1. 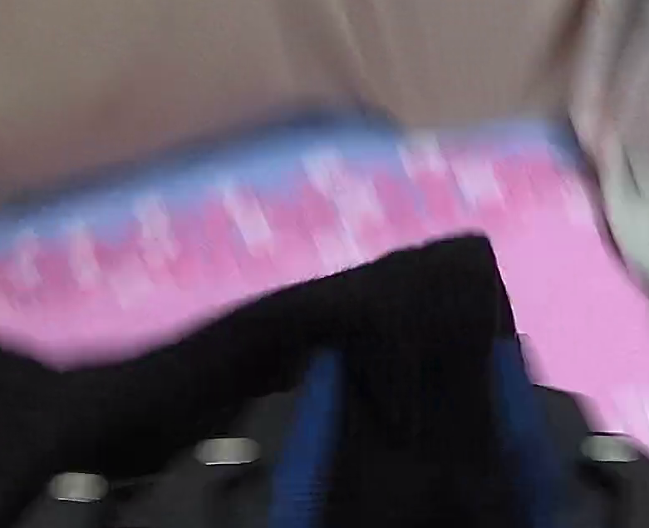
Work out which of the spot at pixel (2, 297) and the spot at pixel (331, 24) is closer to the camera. The spot at pixel (331, 24).
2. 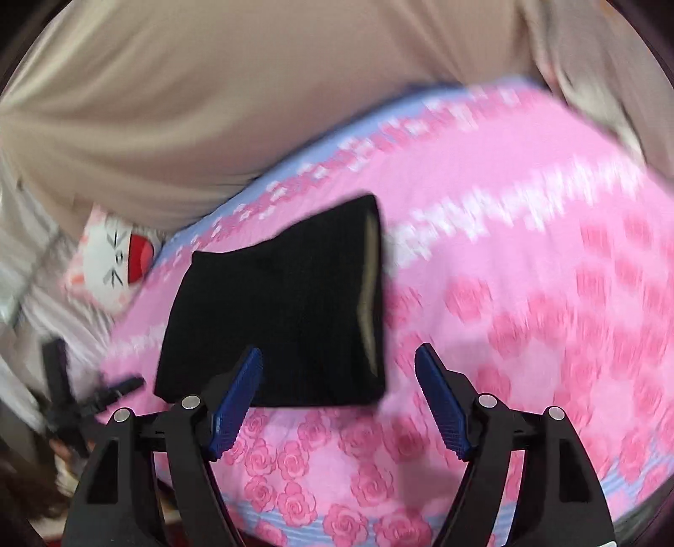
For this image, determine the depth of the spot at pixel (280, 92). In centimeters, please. 37.2 centimeters.
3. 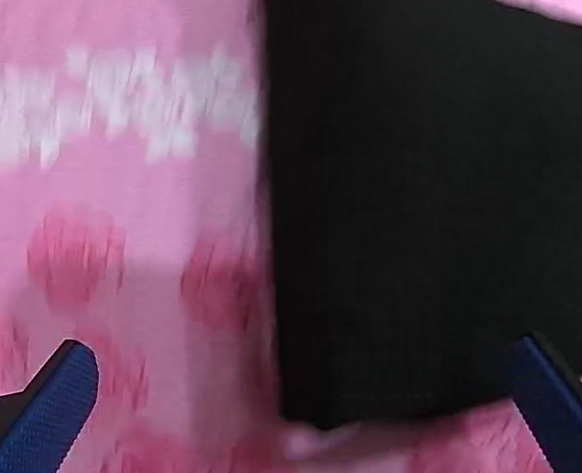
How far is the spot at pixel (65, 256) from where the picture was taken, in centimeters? 16.5 centimeters.
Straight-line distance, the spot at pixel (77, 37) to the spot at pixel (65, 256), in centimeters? 11.5 centimeters.
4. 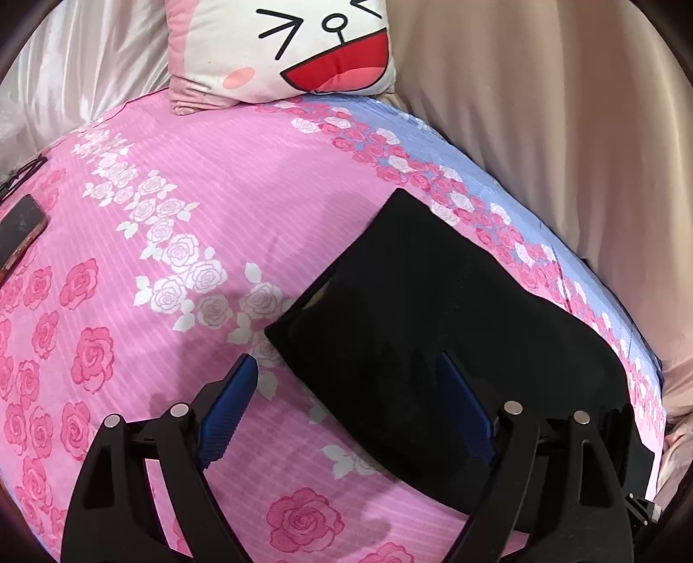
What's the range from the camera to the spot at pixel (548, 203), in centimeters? 33.4 centimeters.
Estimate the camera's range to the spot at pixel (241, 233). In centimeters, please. 17.2 centimeters.
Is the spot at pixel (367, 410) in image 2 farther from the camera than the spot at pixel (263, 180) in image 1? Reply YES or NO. NO.
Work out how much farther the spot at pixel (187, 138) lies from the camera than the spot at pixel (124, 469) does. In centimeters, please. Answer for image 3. 6.0 centimeters.
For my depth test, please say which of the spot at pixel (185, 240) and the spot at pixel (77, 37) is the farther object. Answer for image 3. The spot at pixel (77, 37).
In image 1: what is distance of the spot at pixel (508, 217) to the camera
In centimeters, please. 40.2 centimeters.
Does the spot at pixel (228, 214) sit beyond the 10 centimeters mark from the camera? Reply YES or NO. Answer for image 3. YES.
